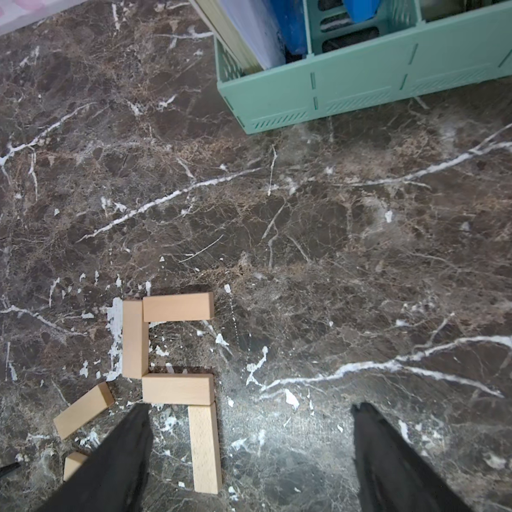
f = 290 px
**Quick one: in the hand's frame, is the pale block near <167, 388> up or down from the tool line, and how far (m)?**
Down: 0.196 metres

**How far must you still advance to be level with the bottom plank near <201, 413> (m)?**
~0.157 metres

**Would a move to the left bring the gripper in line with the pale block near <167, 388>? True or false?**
True

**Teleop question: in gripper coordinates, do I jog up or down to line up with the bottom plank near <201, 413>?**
Down

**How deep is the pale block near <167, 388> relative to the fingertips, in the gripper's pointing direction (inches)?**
~7.0 inches

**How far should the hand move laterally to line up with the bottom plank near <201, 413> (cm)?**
Left: 5.9 centimetres

